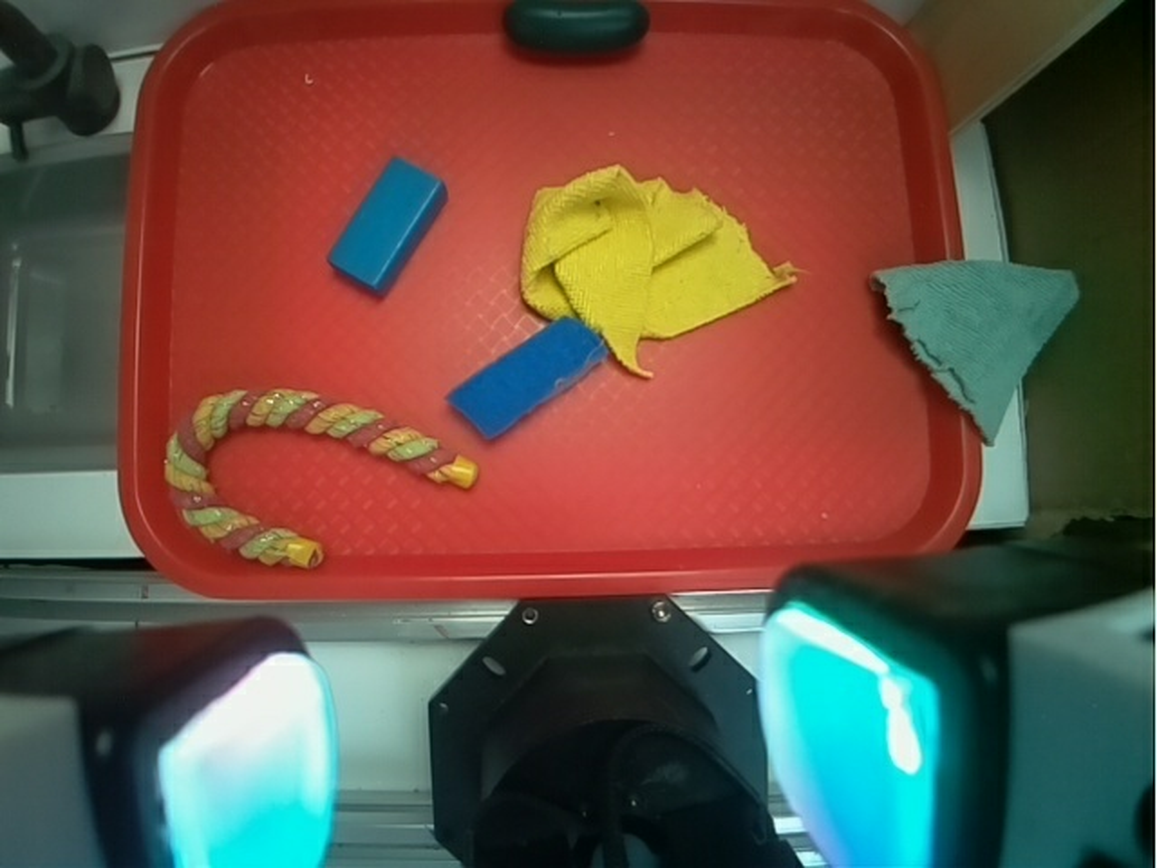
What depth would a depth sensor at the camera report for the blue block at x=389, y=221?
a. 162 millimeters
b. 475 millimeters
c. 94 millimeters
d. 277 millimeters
d
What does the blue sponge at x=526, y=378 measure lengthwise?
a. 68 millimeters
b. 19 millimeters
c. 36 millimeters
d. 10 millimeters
a
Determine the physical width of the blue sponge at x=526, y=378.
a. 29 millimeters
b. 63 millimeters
a
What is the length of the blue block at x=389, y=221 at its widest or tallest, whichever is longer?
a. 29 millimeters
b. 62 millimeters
b
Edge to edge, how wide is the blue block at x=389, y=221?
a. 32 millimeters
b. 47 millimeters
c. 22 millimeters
a
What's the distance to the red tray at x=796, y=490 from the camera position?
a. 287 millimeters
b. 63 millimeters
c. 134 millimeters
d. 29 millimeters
a
